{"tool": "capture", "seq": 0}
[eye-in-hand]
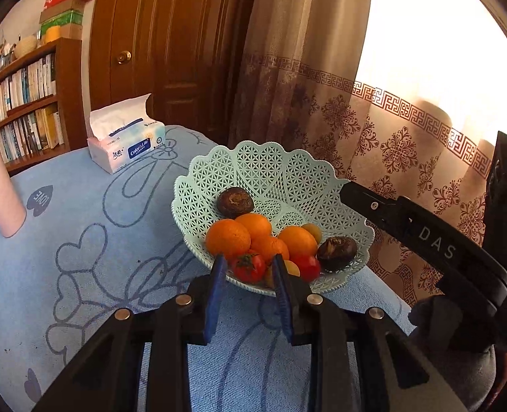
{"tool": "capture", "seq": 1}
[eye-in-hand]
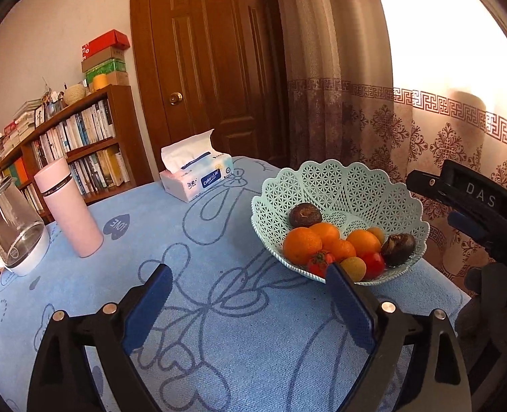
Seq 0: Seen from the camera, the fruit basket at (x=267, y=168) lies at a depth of 11 inches.
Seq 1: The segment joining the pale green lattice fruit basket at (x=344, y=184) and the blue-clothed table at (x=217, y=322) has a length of 10 inches.
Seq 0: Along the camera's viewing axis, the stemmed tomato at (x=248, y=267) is 6 inches out.
